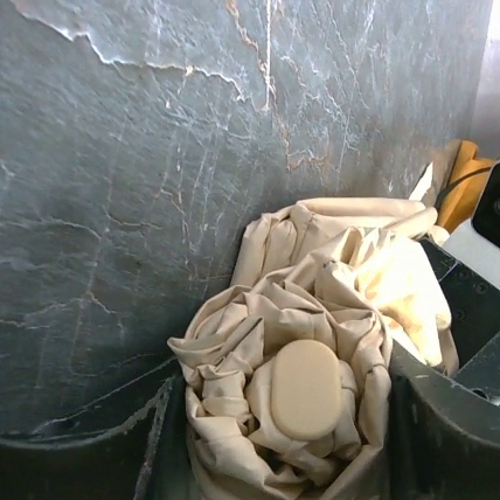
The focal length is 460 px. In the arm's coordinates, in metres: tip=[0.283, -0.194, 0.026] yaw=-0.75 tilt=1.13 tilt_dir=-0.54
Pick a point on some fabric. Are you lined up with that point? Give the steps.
Fabric: at (333, 271)
Going straight down, the gripper lands at: (227, 320)
Error right in the picture ~ -0.004 m
Error up in the picture ~ 0.037 m
Picture right, in the arm's axes = (cos(yaw), sin(yaw)) = (cos(-0.75), sin(-0.75)) = (0.732, -0.682)
Picture up, in the arm's axes = (-sin(yaw), cos(yaw)) = (0.682, 0.732)
Move = error right * picture right + error up * picture up = -0.004 * (0.732, -0.682) + 0.037 * (0.682, 0.732) = (0.022, 0.030) m
New position = tip + move = (0.283, -0.194) + (0.022, 0.030) = (0.305, -0.164) m
Distance to move = sqrt(0.022**2 + 0.030**2) = 0.037 m
Lined up (within 0.02 m)? 0.037 >= 0.02, so no
